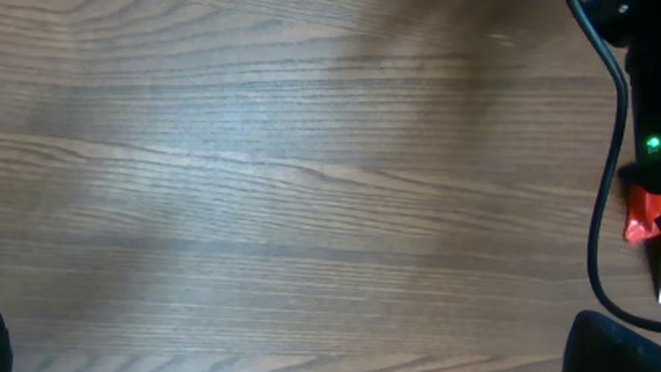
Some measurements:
If I drew a straight line from the point at (38, 46) to the point at (459, 23), how long would it be? Answer in millimetres. No need to be exact. Just the number.
377
If I drew a straight line from the point at (319, 141) to the point at (361, 247), how long would it be? Answer in millimetres. No need to be exact. Just the number.
101
If I drew a straight line from the point at (69, 310) to the point at (164, 66), how long would it be? Answer in millimetres. No need to be exact. Just the number.
203
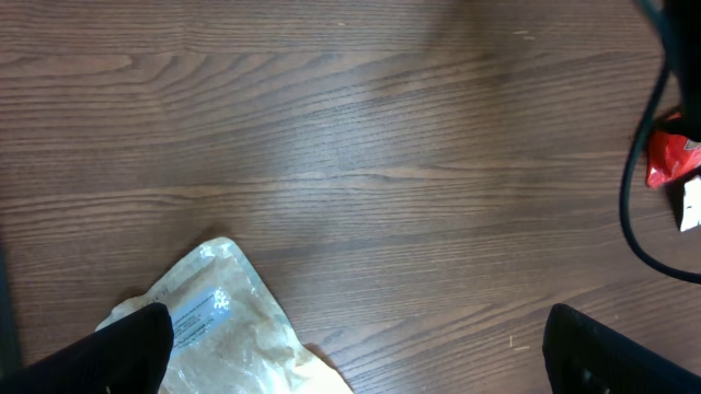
If I drew a straight line from the point at (661, 129) to the point at (209, 135), how long would it be? Answer in millimetres. No need to be exact. Just the number.
515
If I drew a straight line from the point at (394, 31) to the point at (470, 33), how long would it be? Answer in millimetres. No need to be exact. Just the number.
88
If I drew a straight line from the point at (495, 224) to the point at (470, 162), how long would it be? Answer in millimetres. No need to be exact. Just the number.
78
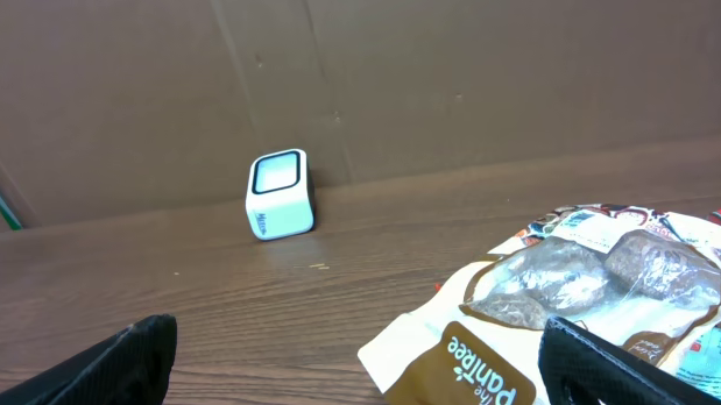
If I drew a straight line from the point at (11, 156) to the point at (425, 34), how long would it be? Answer in millimetres. No need to be exact. Just the number.
880
If I drew a straight line from the point at (694, 241) to the point at (176, 237), how long would it be? Answer in millimetres. No need to be exact. Just the number.
643
If I drew a straight line from the point at (637, 310) to the point at (523, 79), how long would it be? Answer in millimetres. No need to be exact. Just the number.
421
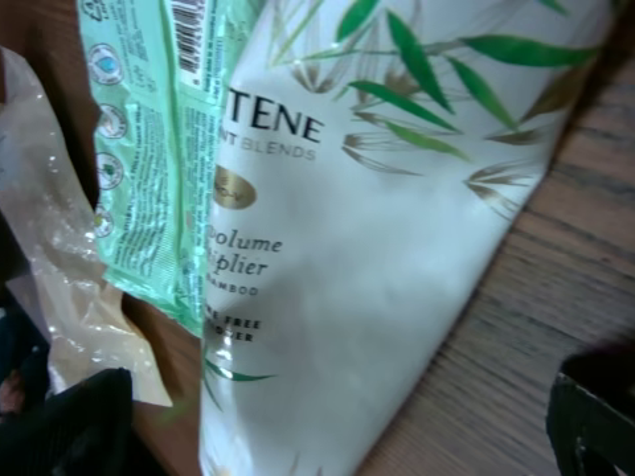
If I drew a straight line from the point at (131, 337) to the point at (435, 386), how long would it be? Answer in millimetres. No need to be exact. Just the number.
198
If I drew a straight line from the point at (180, 291) to the point at (495, 411), how long would it be? Answer in millimetres. No need to be exact. Just the number.
105
If I drew a straight line from the point at (33, 85) to the point at (393, 340), how long would it be? Answer in millimetres. No need to be exact. Just the number.
241
